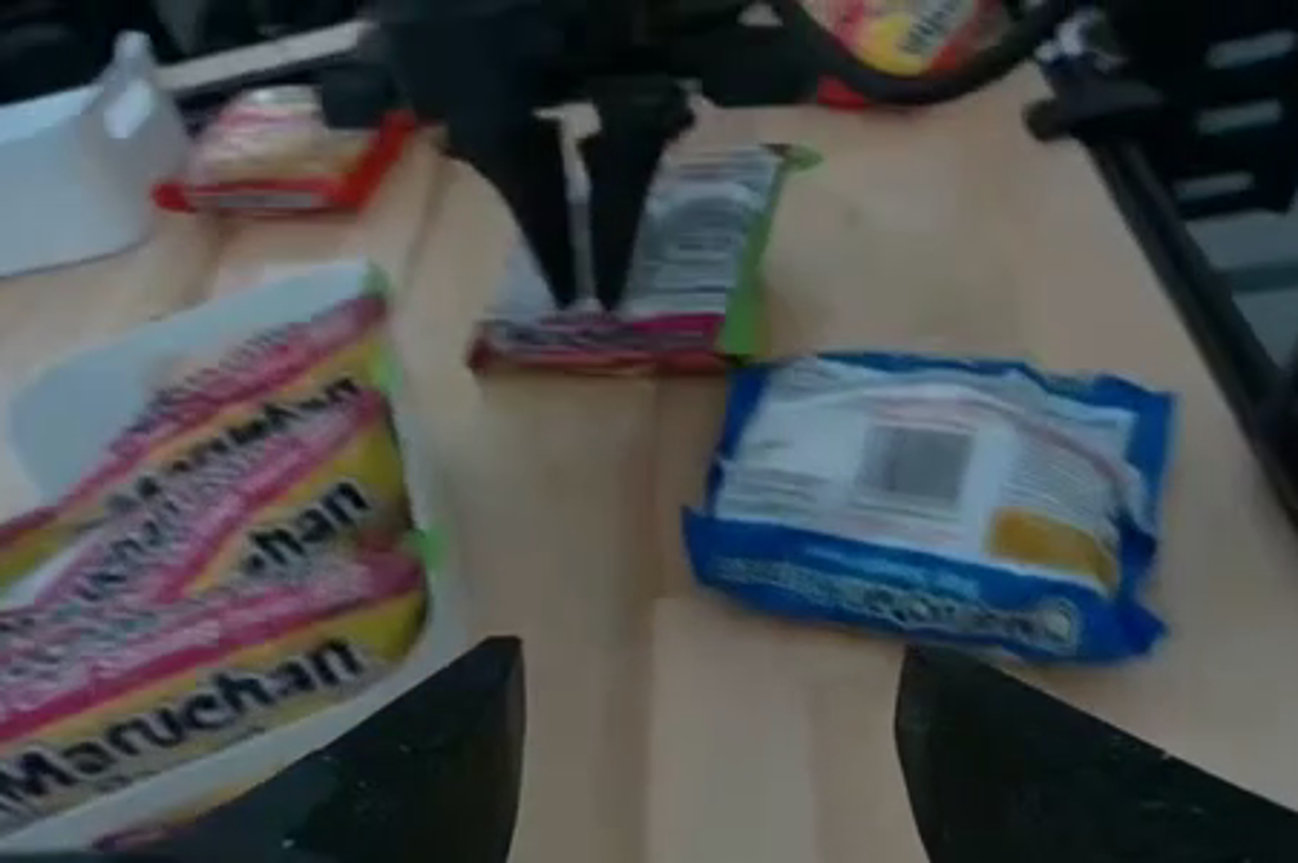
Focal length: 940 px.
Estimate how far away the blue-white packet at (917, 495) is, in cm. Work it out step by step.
Physical span ≈ 13.0 cm
Edges: (715, 464), (1156, 532)
Span in pixels = √((1156 - 715)² + (532 - 464)²) = 446 px
Depth = focal length × physical span / span in pixels = 940 × 13.0 / 446 = 27.4 cm
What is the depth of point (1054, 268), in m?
0.386
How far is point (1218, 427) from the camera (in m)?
0.312
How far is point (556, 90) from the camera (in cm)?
28.7
